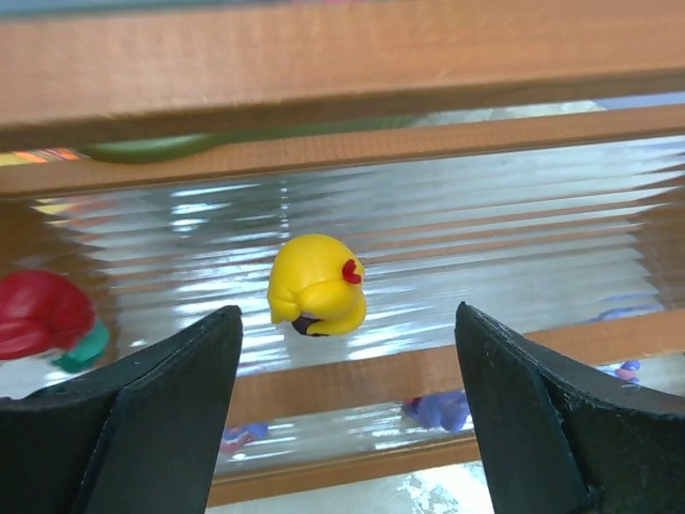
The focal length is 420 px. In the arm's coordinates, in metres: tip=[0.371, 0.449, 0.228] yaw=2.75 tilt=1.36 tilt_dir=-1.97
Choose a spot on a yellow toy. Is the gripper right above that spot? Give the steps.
Yellow toy: at (316, 283)
Where the gripper would land: (347, 315)
Error right in the image ≈ -0.011 m
Error up in the image ≈ 0.008 m
Image right, in the arm's axes = (cos(yaw), sin(yaw)) = (cos(2.75), sin(2.75)) = (-0.924, 0.382)
Image up, in the arm's axes = (-sin(yaw), cos(yaw)) = (-0.382, -0.924)
Move = error right × image right + error up × image up = -0.011 × (-0.924, 0.382) + 0.008 × (-0.382, -0.924) = (0.007, -0.012) m
New position = tip + move = (0.371, 0.449) + (0.007, -0.012) = (0.378, 0.437) m
Length of the move = √(0.007² + (-0.012)²) = 0.014 m
Lined up (within 0.02 m)? 0.014 < 0.02, so yes
